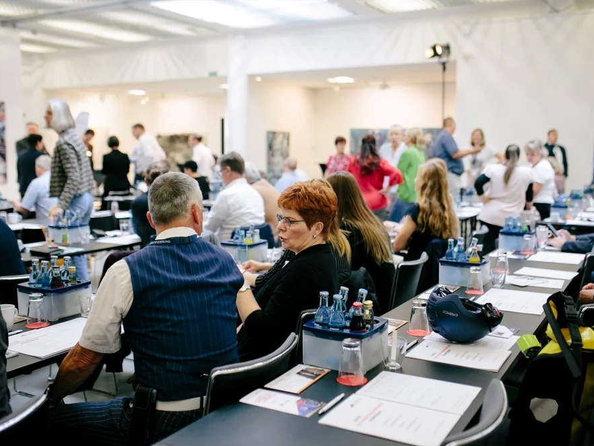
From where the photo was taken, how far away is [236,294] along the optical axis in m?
2.29

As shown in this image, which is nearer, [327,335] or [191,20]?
[327,335]

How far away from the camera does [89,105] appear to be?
17454 millimetres

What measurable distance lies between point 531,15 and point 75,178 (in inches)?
326

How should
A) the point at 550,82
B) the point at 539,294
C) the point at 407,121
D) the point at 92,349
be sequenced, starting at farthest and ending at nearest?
the point at 407,121 → the point at 550,82 → the point at 539,294 → the point at 92,349

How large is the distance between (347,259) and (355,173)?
3828mm

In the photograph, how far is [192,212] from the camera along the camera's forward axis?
2.17 meters

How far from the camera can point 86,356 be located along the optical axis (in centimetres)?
202

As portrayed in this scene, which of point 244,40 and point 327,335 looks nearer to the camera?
point 327,335

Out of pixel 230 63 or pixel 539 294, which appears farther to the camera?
pixel 230 63

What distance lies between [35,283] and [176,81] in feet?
38.3

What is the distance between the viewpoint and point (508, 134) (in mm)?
10490

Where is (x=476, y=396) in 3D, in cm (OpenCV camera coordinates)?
(55, 54, 186)

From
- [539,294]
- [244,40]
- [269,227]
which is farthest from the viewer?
[244,40]

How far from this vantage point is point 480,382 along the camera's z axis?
6.49 feet

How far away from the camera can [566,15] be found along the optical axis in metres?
9.77

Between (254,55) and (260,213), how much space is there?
8.04 m

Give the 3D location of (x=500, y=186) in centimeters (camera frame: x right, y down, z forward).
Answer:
(218, -39, 642)

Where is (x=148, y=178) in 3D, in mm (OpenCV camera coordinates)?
(-1233, -372, 4996)

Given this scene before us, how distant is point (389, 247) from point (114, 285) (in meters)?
2.40

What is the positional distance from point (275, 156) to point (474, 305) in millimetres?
11640

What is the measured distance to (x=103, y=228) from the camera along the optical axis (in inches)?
264

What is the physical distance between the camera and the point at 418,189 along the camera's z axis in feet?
14.6
